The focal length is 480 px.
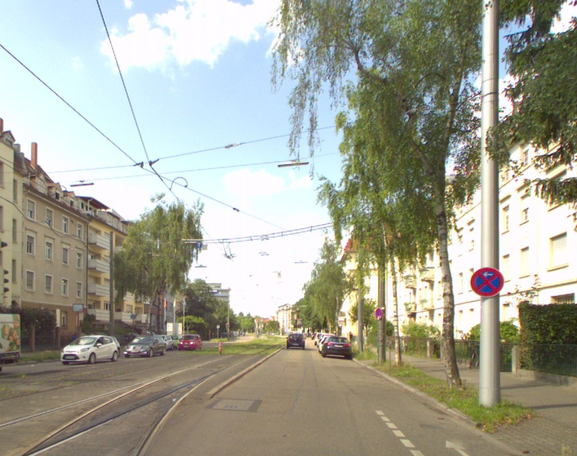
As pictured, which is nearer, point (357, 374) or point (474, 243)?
point (357, 374)

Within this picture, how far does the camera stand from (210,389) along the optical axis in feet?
38.0

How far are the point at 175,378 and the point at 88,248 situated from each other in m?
41.8

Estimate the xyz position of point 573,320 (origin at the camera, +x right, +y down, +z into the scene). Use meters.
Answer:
(8.52, 3.03, 17.20)

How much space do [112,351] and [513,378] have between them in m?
17.7

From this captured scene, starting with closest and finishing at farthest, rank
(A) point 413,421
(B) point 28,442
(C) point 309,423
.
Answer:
(B) point 28,442 → (C) point 309,423 → (A) point 413,421

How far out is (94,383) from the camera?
1240 centimetres

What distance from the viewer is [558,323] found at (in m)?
17.2

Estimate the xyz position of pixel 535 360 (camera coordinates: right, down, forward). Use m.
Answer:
(7.52, 4.25, 16.95)

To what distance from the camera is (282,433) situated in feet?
23.4

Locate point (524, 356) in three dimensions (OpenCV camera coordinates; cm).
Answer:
(749, 431, 1764)

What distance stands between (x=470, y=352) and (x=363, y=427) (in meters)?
13.9

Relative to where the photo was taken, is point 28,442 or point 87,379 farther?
point 87,379

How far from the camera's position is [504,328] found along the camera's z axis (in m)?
30.7

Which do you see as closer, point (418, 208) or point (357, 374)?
point (418, 208)

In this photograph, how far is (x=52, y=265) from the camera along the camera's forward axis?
43251 millimetres

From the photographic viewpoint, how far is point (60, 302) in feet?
144

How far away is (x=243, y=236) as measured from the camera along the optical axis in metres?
26.5

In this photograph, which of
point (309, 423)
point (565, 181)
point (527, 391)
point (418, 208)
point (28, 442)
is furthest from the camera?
point (418, 208)

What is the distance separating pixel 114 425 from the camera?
22.4 feet

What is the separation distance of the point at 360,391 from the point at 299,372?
590 centimetres

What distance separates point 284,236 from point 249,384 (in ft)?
47.9

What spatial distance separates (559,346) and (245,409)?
11.9 meters
